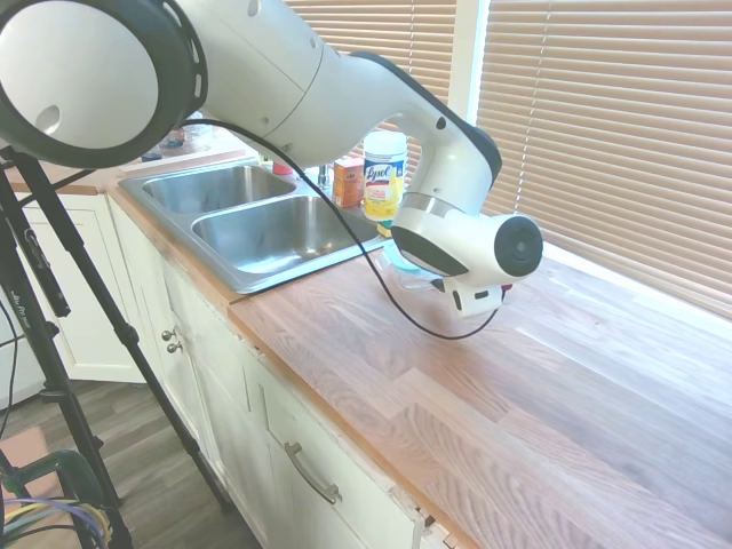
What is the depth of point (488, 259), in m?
0.511
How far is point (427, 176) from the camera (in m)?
0.545
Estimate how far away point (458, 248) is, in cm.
52.6
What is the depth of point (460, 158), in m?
0.536
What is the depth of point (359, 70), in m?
0.393
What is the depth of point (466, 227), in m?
0.517
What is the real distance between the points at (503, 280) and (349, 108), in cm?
28.0
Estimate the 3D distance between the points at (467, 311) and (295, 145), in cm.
38.2
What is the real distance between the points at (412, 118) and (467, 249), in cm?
15.8
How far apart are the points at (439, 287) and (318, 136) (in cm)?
49.8
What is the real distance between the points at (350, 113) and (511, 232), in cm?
23.2
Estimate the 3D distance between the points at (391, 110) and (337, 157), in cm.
7.8
